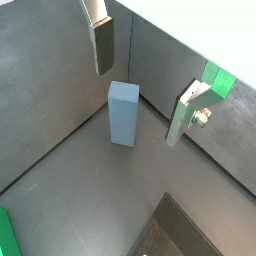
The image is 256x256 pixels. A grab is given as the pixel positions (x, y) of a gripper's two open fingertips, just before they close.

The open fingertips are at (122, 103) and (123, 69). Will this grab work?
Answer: No

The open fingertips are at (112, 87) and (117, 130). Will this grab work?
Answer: Yes

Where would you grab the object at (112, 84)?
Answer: [[106, 107], [141, 111]]

